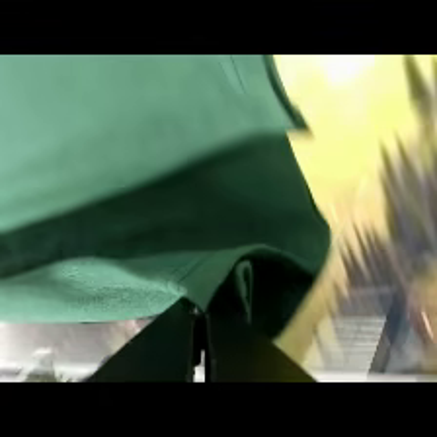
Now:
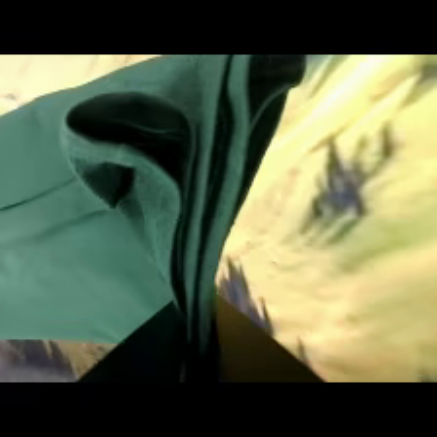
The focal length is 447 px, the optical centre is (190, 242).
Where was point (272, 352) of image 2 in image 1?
on the gripper
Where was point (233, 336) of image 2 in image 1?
on the gripper
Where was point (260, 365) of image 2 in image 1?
on the gripper
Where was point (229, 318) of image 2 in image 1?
on the gripper
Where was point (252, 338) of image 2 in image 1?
on the gripper
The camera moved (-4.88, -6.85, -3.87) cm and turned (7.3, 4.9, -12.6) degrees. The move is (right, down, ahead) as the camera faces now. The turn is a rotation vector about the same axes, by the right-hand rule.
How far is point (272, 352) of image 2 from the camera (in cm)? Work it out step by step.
Match in image 1: it moves with the camera, so can't triangulate
Depth ~ 11.5 cm
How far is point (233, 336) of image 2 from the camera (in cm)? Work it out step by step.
Match in image 1: it moves with the camera, so can't triangulate
Depth ~ 12.4 cm
